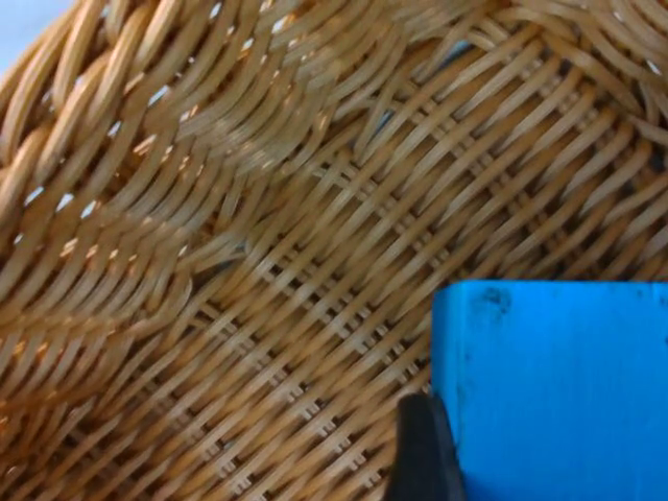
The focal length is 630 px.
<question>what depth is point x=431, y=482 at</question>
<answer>~8.5 cm</answer>
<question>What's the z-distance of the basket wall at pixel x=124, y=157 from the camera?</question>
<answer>~10.8 cm</answer>
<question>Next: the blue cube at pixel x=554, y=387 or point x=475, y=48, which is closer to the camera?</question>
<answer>the blue cube at pixel x=554, y=387</answer>
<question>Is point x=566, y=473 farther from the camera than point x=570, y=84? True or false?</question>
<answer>false</answer>
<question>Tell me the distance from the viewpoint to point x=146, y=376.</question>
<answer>~15.7 cm</answer>
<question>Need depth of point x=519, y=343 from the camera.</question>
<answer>~9.0 cm</answer>
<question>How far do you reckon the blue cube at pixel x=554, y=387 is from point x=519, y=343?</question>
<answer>~0.7 cm</answer>
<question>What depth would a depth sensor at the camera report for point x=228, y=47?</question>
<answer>~10.3 cm</answer>
